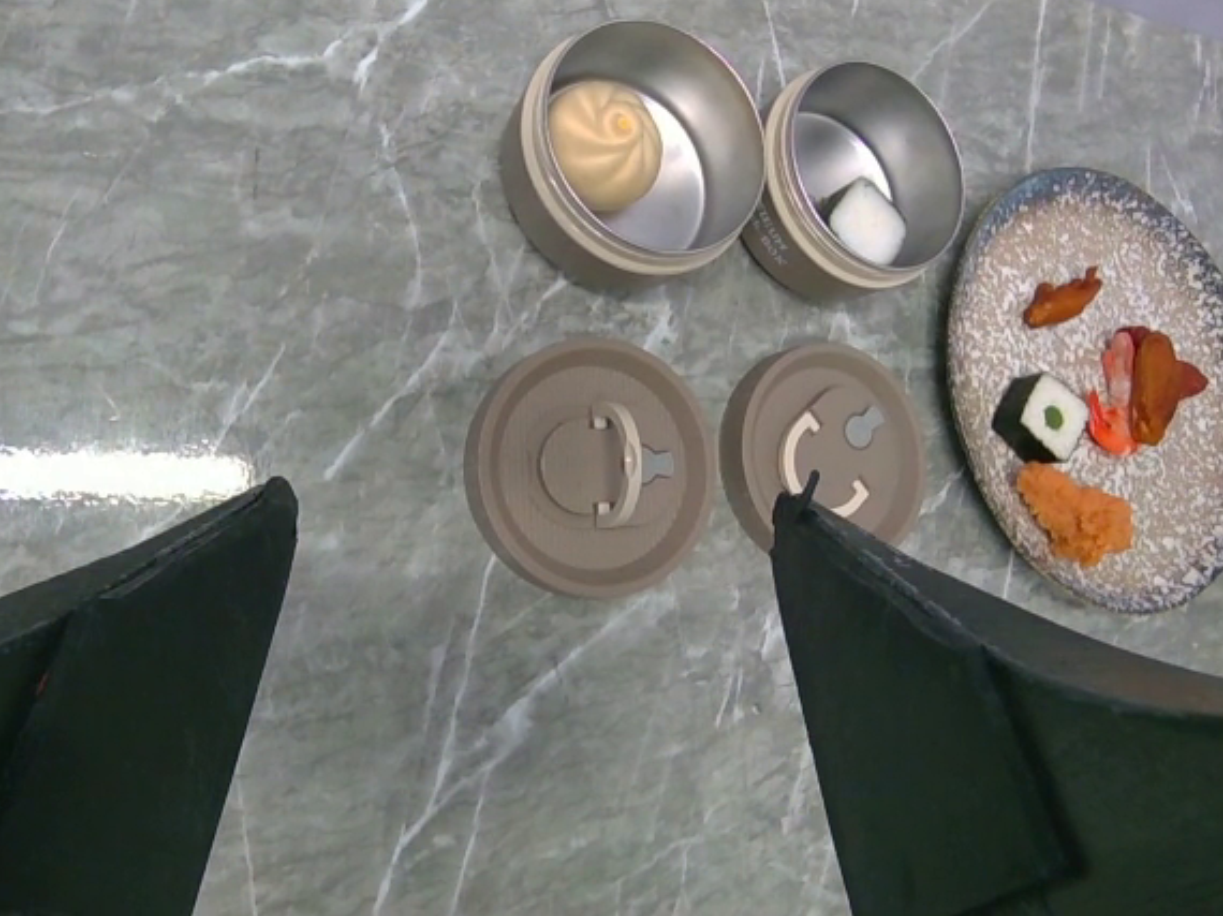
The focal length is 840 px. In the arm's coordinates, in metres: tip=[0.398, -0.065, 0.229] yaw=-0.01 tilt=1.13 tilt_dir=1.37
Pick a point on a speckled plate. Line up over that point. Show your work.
Speckled plate: at (1007, 286)
Where the gripper would land: (350, 551)
Gap right in the image ≈ 0.368 m
Gap up in the image ≈ 0.166 m
Image right, in the arm's axes = (cos(yaw), sin(yaw)) = (cos(-0.01), sin(-0.01)) = (1.000, -0.010)
Image up, in the arm's axes = (-sin(yaw), cos(yaw)) = (0.010, 1.000)
Move = gap right × image right + gap up × image up = 0.368 × (1.000, -0.010) + 0.166 × (0.010, 1.000) = (0.370, 0.162) m
Target = tip + move = (0.398, -0.065) + (0.370, 0.162) = (0.768, 0.097) m
Length of the move = √(0.370² + 0.162²) = 0.404 m
Already lined up (within 0.02 m)? 0.404 ≥ 0.02, so no
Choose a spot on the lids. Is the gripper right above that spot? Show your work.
Lids: at (588, 468)
Where the gripper would land: (350, 551)
Gap right in the image ≈ 0.099 m
Gap up in the image ≈ 0.038 m
Image right, in the arm's axes = (cos(yaw), sin(yaw)) = (cos(-0.01), sin(-0.01)) = (1.000, -0.010)
Image up, in the arm's axes = (-sin(yaw), cos(yaw)) = (0.010, 1.000)
Move = gap right × image right + gap up × image up = 0.099 × (1.000, -0.010) + 0.038 × (0.010, 1.000) = (0.099, 0.037) m
Target = tip + move = (0.398, -0.065) + (0.099, 0.037) = (0.497, -0.028) m
Length of the move = √(0.099² + 0.037²) = 0.106 m
Lined up (within 0.02 m)? 0.106 ≥ 0.02, so no
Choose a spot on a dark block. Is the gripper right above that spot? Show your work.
Dark block: at (1043, 415)
Where the gripper would land: (350, 551)
Gap right in the image ≈ 0.365 m
Gap up in the image ≈ 0.085 m
Image right, in the arm's axes = (cos(yaw), sin(yaw)) = (cos(-0.01), sin(-0.01)) = (1.000, -0.010)
Image up, in the arm's axes = (-sin(yaw), cos(yaw)) = (0.010, 1.000)
Move = gap right × image right + gap up × image up = 0.365 × (1.000, -0.010) + 0.085 × (0.010, 1.000) = (0.366, 0.081) m
Target = tip + move = (0.398, -0.065) + (0.366, 0.081) = (0.764, 0.016) m
Length of the move = √(0.366² + 0.081²) = 0.375 m
Lined up (within 0.02 m)? 0.375 ≥ 0.02, so no
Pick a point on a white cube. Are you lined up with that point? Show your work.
White cube: at (867, 222)
Where the gripper would land: (350, 551)
Gap right in the image ≈ 0.241 m
Gap up in the image ≈ 0.171 m
Image right, in the arm's axes = (cos(yaw), sin(yaw)) = (cos(-0.01), sin(-0.01)) = (1.000, -0.010)
Image up, in the arm's axes = (-sin(yaw), cos(yaw)) = (0.010, 1.000)
Move = gap right × image right + gap up × image up = 0.241 × (1.000, -0.010) + 0.171 × (0.010, 1.000) = (0.243, 0.169) m
Target = tip + move = (0.398, -0.065) + (0.243, 0.169) = (0.641, 0.104) m
Length of the move = √(0.243² + 0.169²) = 0.296 m
Lined up (within 0.02 m)? 0.296 ≥ 0.02, so no
